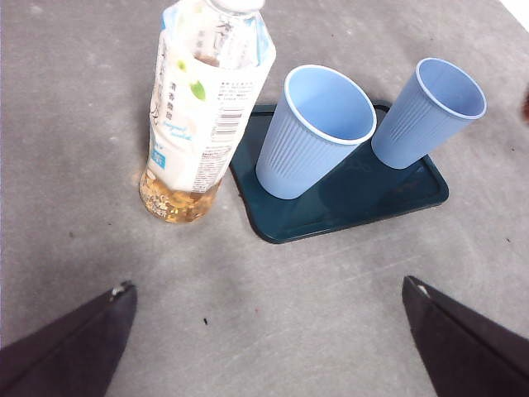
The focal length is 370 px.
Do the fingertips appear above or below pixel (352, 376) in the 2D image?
In the 2D image, the fingertips are above pixel (352, 376).
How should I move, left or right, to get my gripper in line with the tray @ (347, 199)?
To bring the tool in line with the tray @ (347, 199), nudge it right.
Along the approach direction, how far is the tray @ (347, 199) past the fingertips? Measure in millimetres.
For the fingertips to be even with the tray @ (347, 199), the arm must advance 290 mm.
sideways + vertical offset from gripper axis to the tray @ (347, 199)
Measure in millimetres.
Aligning the claw with the tray @ (347, 199) in gripper coordinates takes 86 mm to the right and 78 mm down.
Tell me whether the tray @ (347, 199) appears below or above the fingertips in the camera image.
In the camera image, the tray @ (347, 199) is above the fingertips.
